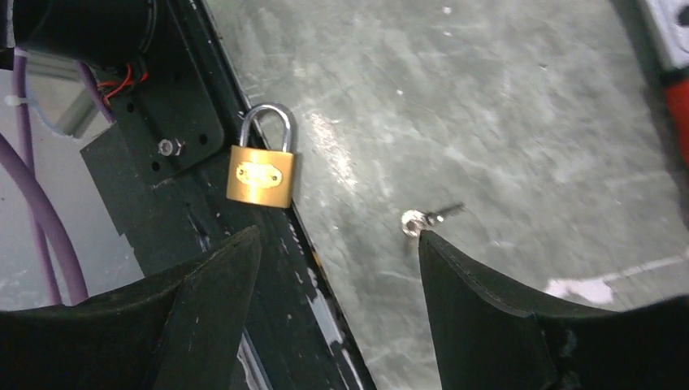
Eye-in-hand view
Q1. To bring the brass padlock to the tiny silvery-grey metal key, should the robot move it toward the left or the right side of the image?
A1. right

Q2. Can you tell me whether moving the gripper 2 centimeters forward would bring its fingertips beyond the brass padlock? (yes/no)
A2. no

